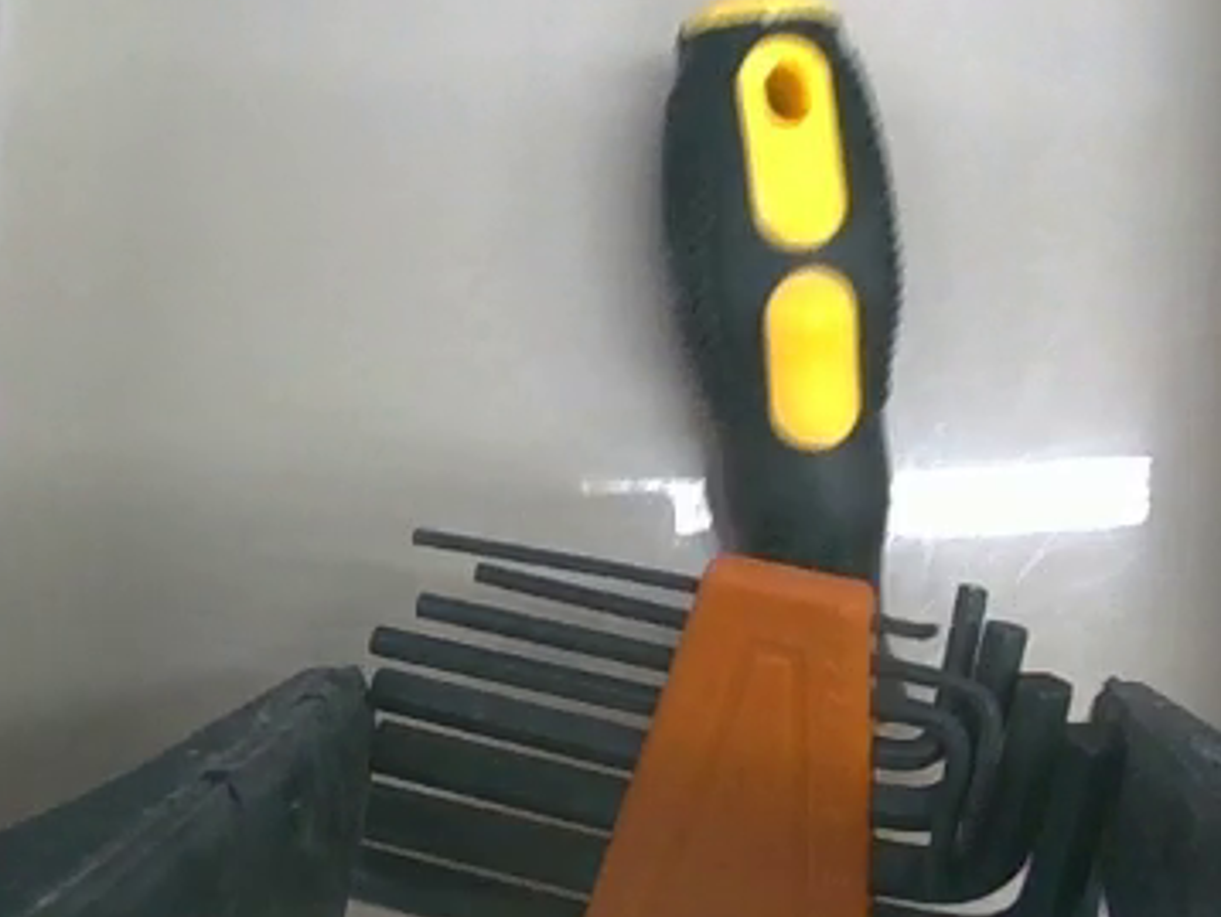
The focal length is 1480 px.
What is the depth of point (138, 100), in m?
0.172
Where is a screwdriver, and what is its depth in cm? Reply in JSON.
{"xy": [775, 178], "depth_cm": 16.0}
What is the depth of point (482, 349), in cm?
17.5
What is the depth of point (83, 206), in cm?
17.1
